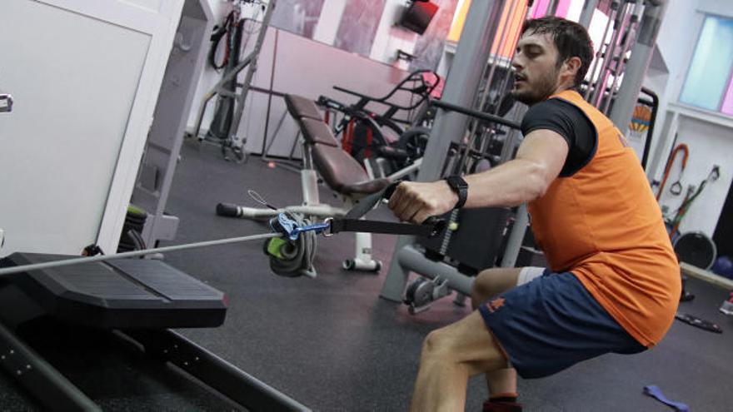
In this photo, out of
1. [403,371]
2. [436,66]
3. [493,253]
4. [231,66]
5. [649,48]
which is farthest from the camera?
[436,66]

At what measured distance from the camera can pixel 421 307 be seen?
12.3ft

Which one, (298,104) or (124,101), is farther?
(298,104)

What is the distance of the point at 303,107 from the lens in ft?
15.2

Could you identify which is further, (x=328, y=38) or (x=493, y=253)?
(x=328, y=38)

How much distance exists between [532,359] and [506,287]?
48cm

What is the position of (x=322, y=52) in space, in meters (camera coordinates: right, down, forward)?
(-0.49, -1.73, 8.51)

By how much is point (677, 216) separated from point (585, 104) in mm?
9196

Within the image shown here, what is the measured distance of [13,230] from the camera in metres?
2.23

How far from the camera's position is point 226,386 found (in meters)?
2.04

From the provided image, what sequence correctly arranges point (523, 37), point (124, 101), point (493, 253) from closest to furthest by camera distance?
1. point (523, 37)
2. point (124, 101)
3. point (493, 253)

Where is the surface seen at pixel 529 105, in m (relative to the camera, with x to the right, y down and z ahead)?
(0.45, -0.28, 2.07)

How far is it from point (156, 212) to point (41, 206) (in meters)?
0.93

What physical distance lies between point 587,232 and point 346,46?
23.8 feet

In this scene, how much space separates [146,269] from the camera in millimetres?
2176

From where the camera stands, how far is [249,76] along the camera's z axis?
7.00m

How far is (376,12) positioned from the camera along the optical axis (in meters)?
8.98

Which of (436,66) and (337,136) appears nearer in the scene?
(337,136)

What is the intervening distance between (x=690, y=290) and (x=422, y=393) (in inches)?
291

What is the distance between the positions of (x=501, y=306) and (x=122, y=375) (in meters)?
1.08

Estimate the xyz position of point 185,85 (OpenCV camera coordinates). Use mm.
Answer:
(-766, -511, 3182)

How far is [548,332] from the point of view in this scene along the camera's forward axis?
1.85 metres

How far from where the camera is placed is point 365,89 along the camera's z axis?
925 cm
